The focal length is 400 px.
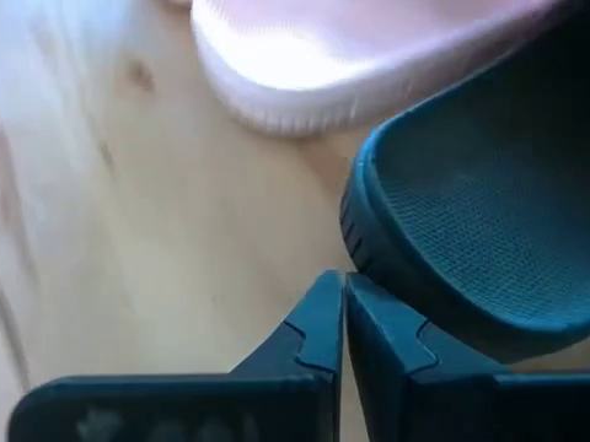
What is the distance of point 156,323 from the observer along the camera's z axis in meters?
0.136

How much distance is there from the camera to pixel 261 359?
0.061m

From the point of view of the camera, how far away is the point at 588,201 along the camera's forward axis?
112mm

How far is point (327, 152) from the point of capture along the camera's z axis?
15.8 centimetres

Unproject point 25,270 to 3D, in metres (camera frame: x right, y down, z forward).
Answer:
(-0.096, 0.018, 0.147)

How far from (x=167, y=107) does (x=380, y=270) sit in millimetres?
118

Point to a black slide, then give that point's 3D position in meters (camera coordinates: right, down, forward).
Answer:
(513,210), at (0.061, -0.003, 0.108)

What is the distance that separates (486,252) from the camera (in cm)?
10.1

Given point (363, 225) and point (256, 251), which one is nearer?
point (363, 225)

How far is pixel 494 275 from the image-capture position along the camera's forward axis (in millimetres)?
98

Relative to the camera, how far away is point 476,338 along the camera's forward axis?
97 millimetres

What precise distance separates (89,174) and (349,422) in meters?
0.133

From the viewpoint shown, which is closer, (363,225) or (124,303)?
(363,225)

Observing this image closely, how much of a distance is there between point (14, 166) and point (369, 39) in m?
0.155

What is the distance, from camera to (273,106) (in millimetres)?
154

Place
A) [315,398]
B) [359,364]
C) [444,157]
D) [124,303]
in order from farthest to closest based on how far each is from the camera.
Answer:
[124,303]
[444,157]
[359,364]
[315,398]

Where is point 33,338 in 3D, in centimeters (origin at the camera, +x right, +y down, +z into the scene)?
(-8.7, 3.9, 13.7)

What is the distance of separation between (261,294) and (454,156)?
76 mm
